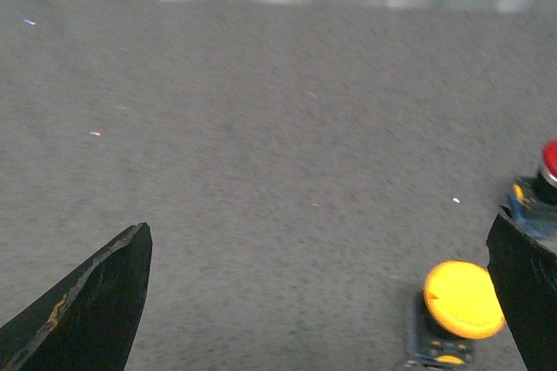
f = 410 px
remaining TCP advance to the yellow button located at 462,302: 5.3 centimeters
lateral correction for the yellow button located at 462,302: right
Camera frame vertical offset sign from the tool axis for the yellow button located at 462,302: down
